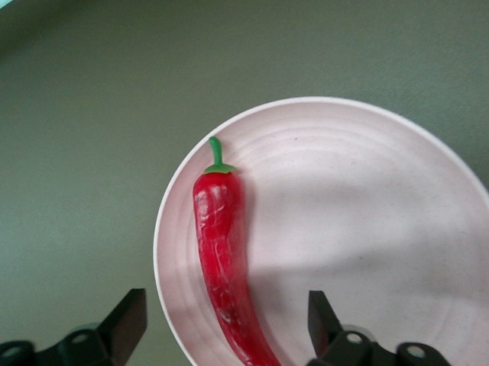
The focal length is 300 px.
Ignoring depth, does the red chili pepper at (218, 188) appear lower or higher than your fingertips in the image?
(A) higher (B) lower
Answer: (A)
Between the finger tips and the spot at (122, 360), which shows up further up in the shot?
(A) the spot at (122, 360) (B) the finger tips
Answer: (B)
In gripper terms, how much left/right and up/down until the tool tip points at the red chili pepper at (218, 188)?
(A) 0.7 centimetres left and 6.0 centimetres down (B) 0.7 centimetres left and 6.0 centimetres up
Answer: (B)
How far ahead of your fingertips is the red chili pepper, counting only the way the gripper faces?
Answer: 1.6 centimetres
